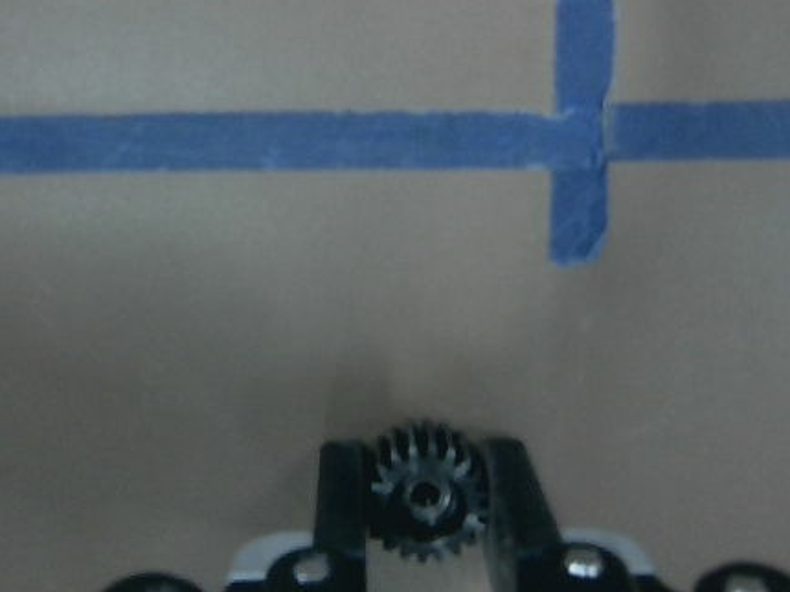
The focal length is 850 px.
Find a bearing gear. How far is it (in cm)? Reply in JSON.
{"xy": [430, 480], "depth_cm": 14.3}
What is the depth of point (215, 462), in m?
0.155
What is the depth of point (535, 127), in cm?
14.4
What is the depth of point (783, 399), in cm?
15.2
